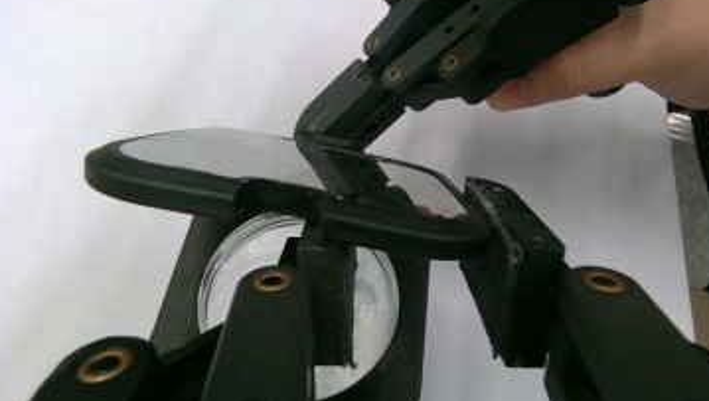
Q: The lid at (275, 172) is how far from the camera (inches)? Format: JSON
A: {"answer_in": 3.5}
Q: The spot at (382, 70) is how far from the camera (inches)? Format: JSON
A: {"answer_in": 6.7}
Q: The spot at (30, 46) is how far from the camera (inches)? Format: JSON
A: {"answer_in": 10.0}
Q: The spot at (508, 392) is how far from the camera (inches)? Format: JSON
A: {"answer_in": 7.5}
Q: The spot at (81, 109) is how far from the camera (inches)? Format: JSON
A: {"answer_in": 9.4}
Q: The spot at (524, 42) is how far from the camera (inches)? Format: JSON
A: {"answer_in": 5.1}
